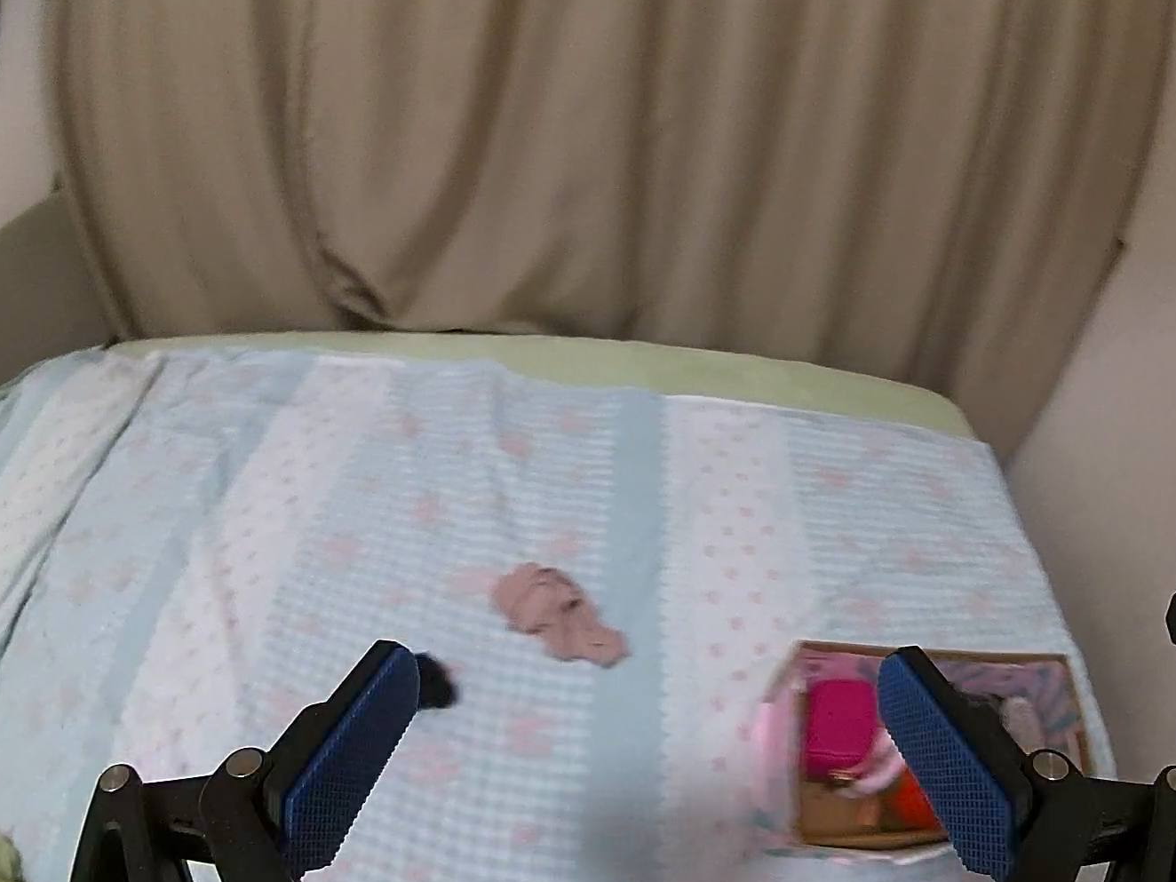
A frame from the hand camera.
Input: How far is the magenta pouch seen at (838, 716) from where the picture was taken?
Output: Approximately 0.403 metres
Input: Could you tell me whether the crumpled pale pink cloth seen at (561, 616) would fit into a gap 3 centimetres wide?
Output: No
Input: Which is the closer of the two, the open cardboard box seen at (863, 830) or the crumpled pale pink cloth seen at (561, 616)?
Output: The open cardboard box
